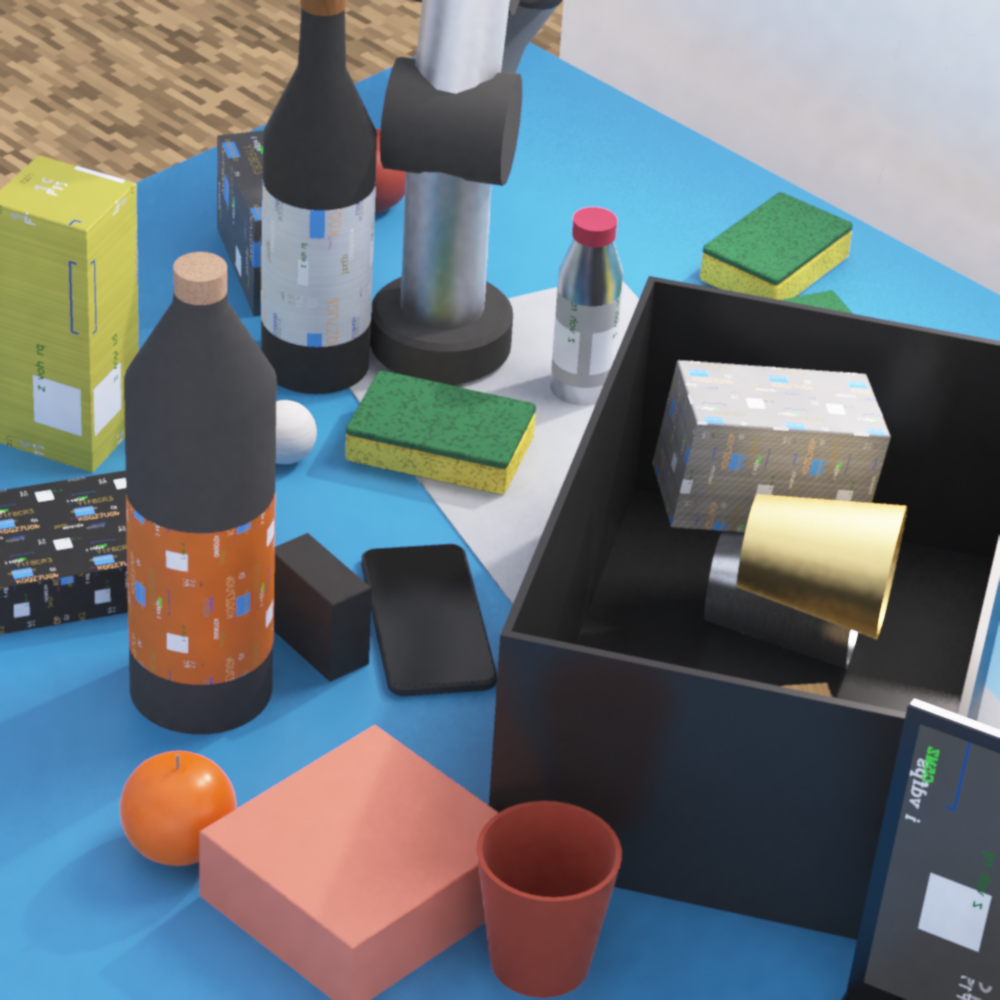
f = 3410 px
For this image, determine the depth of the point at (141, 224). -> 2.52 m
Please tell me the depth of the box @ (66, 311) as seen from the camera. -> 2.20 m
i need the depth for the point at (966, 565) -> 2.24 m
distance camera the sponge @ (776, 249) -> 2.48 m
